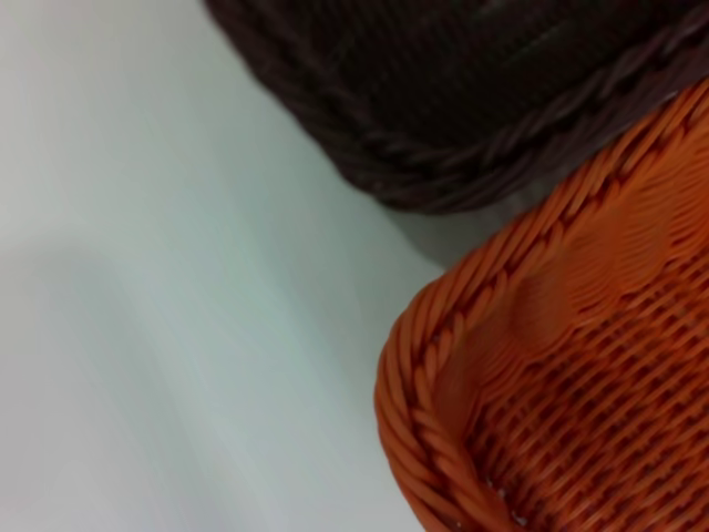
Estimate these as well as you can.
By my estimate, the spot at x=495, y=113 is 25.9cm from the camera.
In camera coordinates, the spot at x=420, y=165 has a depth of 17.2cm.
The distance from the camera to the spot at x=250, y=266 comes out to 25.3cm.
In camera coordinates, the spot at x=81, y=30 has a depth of 27.4cm.
